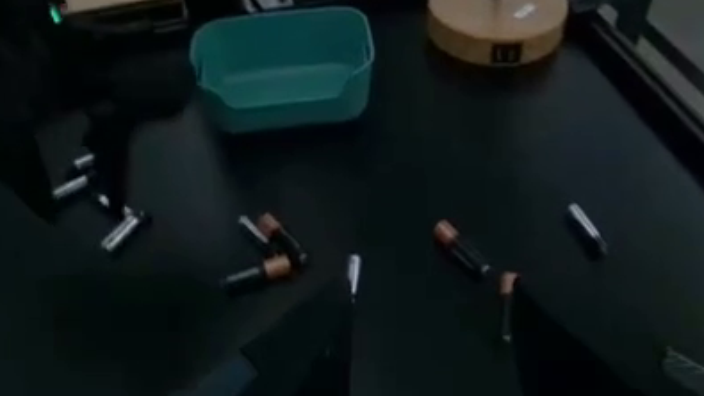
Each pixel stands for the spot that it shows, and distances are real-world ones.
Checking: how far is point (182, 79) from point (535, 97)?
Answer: 324 mm
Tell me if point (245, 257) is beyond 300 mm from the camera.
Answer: yes
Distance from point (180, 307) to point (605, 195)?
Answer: 328 mm
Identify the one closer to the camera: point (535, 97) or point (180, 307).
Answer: point (180, 307)
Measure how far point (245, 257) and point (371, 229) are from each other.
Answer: 96 mm
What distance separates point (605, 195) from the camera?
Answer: 446 mm
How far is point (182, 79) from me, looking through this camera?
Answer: 355 mm
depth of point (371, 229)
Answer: 438 mm
